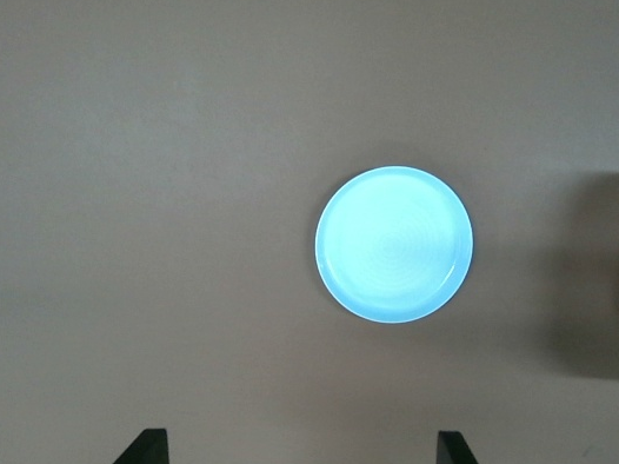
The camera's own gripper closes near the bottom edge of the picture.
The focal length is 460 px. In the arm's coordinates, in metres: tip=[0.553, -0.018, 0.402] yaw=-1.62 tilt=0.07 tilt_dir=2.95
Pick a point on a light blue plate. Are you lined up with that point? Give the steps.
Light blue plate: at (393, 231)
Spot straight below the gripper: (325, 286)
Gap right in the picture ≈ 0.084 m
Gap up in the picture ≈ 0.062 m
Picture right, in the arm's axes = (cos(yaw), sin(yaw)) = (cos(-1.62), sin(-1.62)) = (-0.049, -0.999)
Picture up, in the arm's axes = (-sin(yaw), cos(yaw)) = (0.999, -0.049)
Move = gap right × picture right + gap up × picture up = 0.084 × (-0.049, -0.999) + 0.062 × (0.999, -0.049) = (0.058, -0.087) m
New position = tip + move = (0.553, -0.018) + (0.058, -0.087) = (0.611, -0.105) m
Length of the move = √(0.058² + (-0.087)²) = 0.105 m
Lined up (within 0.02 m)? 0.105 ≥ 0.02, so no
